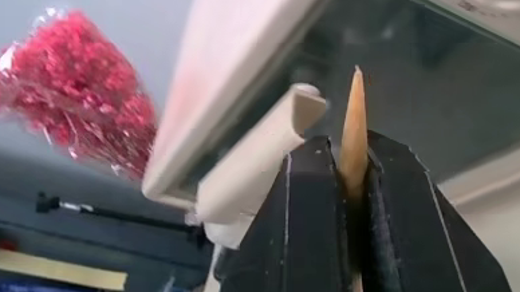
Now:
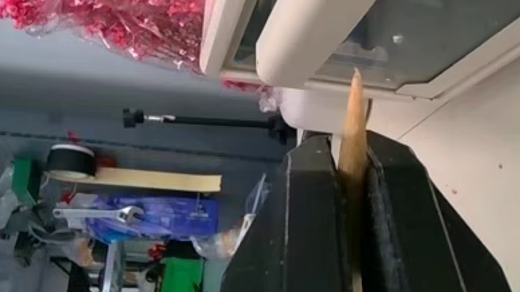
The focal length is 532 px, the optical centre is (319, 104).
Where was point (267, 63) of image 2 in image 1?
[205, 206]
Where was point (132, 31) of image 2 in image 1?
[76, 132]
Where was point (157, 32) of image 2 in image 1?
[100, 136]
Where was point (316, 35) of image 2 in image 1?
[258, 192]
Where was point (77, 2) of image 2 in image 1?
[30, 98]
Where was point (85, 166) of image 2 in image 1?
out of view
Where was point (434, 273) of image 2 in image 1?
on the gripper
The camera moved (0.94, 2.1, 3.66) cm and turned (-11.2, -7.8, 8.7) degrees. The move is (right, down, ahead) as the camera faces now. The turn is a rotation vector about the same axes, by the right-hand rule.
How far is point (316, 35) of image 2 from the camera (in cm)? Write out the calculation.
Same point in image 1: (258, 192)
Lens distortion: small
With the camera's turn undone = (258, 192) rotated by (11.2, 7.8, -8.7) degrees = (337, 90)
Shift in y = 90 - 35 = 55 px
Pixels from centre = 90 - 104 = -14 px
Depth = (focal length * move down - pixels from centre * move ahead) / shift = (532 * 2.1 - (-14) * 3.66) / 55 = (1117.2 - (-51.24)) / 55 = 1168.44 / 55 = 21.2 cm
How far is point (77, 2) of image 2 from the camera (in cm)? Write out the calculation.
Same point in image 1: (30, 98)
Lens distortion: small
With the camera's turn undone = (30, 98) rotated by (11.2, 7.8, -8.7) degrees = (109, 33)
Shift in x = 109 - 77 = 32 px
Pixels from centre = 109 - 319 = -210 px
Depth = (focal length * move right - pixels from centre * move ahead) / shift = (532 * 0.94 - (-210) * 3.66) / 32 = (500.08 - (-768.6)) / 32 = 1268.68 / 32 = 39.6 cm
